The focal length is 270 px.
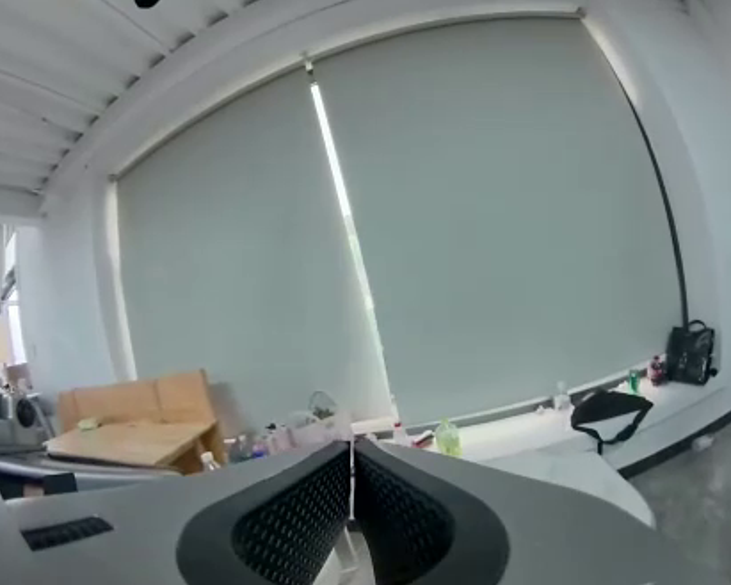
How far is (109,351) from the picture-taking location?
124.2 centimetres

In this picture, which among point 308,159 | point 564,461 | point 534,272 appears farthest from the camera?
point 308,159

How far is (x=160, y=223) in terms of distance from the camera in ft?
4.438

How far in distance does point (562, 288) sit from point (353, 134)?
1.199m

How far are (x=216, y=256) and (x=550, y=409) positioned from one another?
1875mm

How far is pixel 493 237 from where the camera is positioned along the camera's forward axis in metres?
1.100

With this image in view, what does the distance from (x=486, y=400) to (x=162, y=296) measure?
5.981 ft

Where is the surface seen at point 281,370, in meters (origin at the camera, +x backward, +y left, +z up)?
(-1.263, 0.415, -0.387)

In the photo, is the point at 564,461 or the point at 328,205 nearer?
the point at 564,461

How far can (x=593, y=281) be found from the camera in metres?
1.030

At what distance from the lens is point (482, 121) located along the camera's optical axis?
3.589 ft

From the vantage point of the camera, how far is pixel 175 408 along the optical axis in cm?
114.0

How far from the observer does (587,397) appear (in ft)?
3.187

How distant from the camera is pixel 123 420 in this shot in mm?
1166

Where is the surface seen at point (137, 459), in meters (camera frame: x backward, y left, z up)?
(-0.749, 0.899, -0.652)

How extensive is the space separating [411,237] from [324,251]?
15.78 inches

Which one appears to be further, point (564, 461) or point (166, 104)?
point (166, 104)

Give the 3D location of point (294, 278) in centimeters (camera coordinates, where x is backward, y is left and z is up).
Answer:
(-124.8, 33.7, 6.9)

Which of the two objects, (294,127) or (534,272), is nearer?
(534,272)

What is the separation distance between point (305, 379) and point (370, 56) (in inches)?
67.15

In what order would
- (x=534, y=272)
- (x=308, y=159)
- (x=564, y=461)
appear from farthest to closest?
(x=308, y=159) > (x=534, y=272) > (x=564, y=461)

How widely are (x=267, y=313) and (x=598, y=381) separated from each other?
1.654 m

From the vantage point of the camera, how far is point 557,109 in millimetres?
1033
